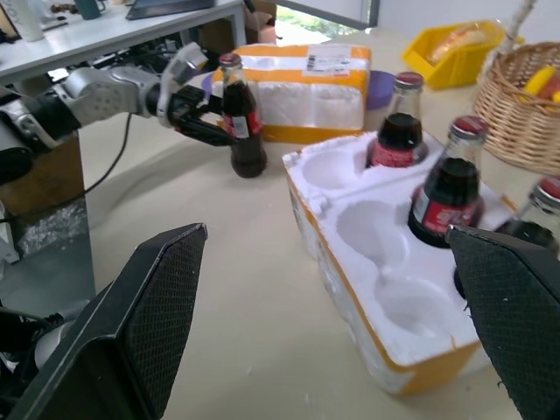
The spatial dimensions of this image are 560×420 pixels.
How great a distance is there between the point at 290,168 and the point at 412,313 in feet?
0.658

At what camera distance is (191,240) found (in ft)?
0.288

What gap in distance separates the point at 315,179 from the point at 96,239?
310mm

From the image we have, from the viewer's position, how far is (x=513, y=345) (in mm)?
73

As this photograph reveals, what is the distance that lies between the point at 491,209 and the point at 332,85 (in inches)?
11.33

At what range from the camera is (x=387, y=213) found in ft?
1.147

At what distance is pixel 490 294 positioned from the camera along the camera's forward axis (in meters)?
0.082

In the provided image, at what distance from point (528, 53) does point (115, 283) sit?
27.00 inches

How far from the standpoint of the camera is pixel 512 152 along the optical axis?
487 mm

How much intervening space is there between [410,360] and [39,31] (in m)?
1.573

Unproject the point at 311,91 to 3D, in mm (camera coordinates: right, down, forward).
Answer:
(50, -177, 516)

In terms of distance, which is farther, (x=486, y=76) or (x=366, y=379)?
(x=486, y=76)

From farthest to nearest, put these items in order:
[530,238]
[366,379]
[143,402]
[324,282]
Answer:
1. [324,282]
2. [366,379]
3. [530,238]
4. [143,402]

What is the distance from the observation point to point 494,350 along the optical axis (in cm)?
7.9

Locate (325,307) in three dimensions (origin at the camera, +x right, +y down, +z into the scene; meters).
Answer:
(0.051, 0.106, 0.373)

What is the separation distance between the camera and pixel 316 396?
0.311 m

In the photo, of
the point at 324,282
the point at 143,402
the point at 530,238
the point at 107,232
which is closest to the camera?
the point at 143,402

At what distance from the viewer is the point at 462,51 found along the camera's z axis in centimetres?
62.4

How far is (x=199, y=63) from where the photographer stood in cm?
45.5

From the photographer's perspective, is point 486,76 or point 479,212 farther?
point 486,76

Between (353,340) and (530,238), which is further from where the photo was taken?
(353,340)

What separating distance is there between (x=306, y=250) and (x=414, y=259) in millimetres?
139

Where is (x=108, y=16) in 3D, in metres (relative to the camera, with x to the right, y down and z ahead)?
(-0.672, -0.769, 1.356)
